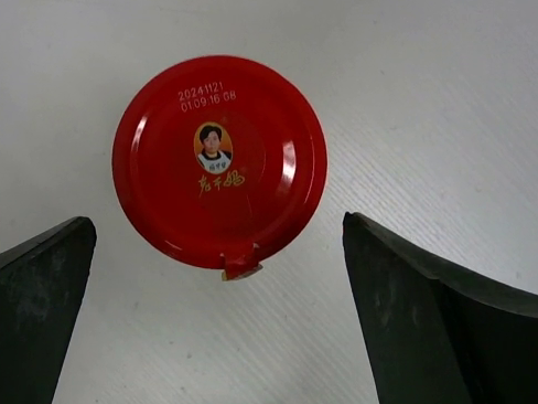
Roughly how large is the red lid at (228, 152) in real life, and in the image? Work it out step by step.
Actual size ≈ 6.4 cm
Edge pixels: (144, 237), (294, 87)
Size in pixels = √((294 − 144)² + (237 − 87)²) = 212 px
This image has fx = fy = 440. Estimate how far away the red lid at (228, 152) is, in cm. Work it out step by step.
Distance = focal length × actual size ÷ size in pixels = 440 × 6.4 ÷ 212 = 13.3 cm
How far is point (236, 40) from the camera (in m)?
0.27
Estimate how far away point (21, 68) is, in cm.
26.5
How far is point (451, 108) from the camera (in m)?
0.27
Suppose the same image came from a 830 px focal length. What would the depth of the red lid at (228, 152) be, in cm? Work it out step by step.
Distance = focal length × actual size ÷ size in pixels = 830 × 6.4 ÷ 212 = 25.1 cm
